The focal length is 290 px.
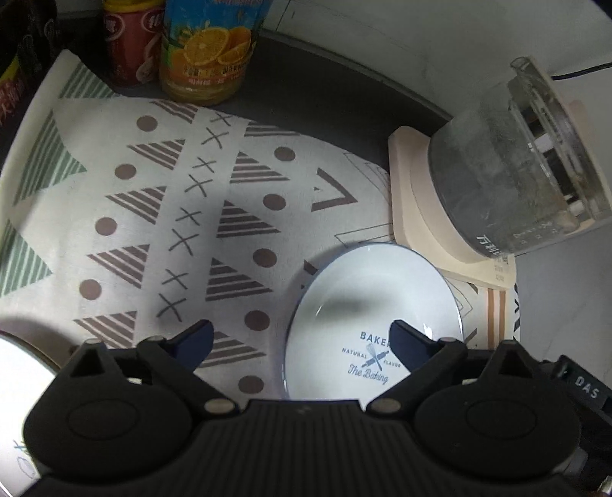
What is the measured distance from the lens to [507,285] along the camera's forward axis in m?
0.290

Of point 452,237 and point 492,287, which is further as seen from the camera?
point 492,287

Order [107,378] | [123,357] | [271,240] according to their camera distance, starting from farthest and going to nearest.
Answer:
1. [271,240]
2. [123,357]
3. [107,378]

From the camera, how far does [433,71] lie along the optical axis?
245 millimetres

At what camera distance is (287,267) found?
0.685 ft

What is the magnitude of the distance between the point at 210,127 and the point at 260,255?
117 mm

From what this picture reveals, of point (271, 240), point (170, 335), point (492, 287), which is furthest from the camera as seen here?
point (492, 287)

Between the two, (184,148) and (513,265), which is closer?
(184,148)

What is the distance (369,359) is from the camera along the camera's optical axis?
0.213 m

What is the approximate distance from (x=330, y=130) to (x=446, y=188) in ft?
0.394

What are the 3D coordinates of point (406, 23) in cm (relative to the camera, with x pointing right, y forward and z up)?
(10.0, 19.4, 22.3)

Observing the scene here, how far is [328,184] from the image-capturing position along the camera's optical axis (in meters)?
0.238

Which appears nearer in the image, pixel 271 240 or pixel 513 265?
pixel 271 240

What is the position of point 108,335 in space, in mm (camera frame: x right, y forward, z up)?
(-127, 149, -53)

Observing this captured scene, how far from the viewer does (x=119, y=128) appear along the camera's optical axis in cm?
18.2

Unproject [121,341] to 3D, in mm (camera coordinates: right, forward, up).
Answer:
(-117, 152, -57)

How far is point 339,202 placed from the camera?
0.239 meters

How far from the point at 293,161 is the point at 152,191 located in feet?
0.383

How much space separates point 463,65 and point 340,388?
34.4 cm

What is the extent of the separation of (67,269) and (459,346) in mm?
227

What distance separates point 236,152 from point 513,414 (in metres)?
0.233

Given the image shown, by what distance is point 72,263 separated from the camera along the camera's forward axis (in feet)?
0.489

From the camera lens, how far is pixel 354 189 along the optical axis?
249 mm
